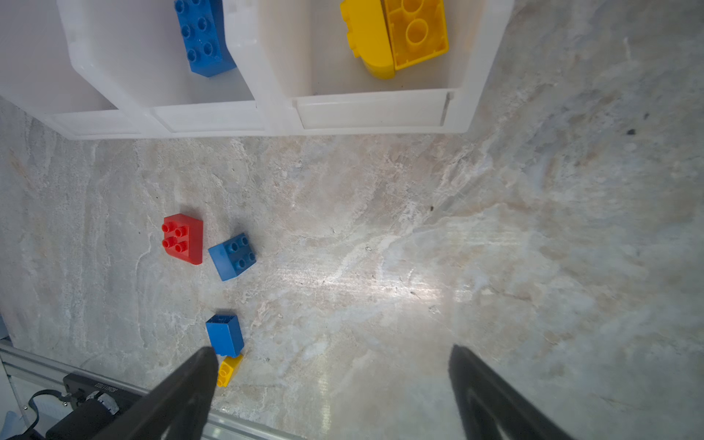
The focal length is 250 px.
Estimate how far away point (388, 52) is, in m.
0.148
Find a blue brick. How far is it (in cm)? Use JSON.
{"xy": [233, 257], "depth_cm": 22.8}
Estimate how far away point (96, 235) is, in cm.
31.9
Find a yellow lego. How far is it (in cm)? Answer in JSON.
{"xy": [414, 17], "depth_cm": 15.0}
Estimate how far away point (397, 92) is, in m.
0.142
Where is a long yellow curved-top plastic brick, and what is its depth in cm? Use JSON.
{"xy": [231, 364], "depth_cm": 27.8}
